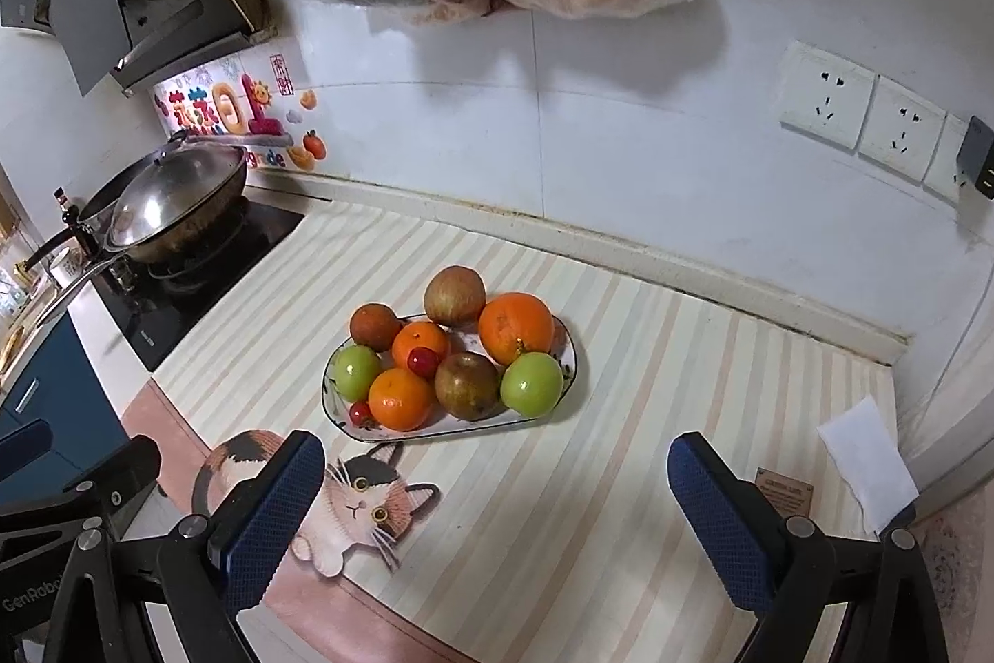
In a NumPy image array indexed as img[row, col] with row 0 at the top, is the row index of the paper tag at (790, 495) smaller than that of the green fruit at (533, 380)? Return JSON.

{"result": "no"}

If a tape measure were stretched from the paper tag at (790, 495) to the green fruit at (533, 380), which way would it unroll in the image, right or left? Return JSON.

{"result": "left"}

If the green fruit at (533, 380) were exchanged with the paper tag at (790, 495), would the green fruit at (533, 380) have to travel leftward in the camera's view? Return JSON.

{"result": "no"}

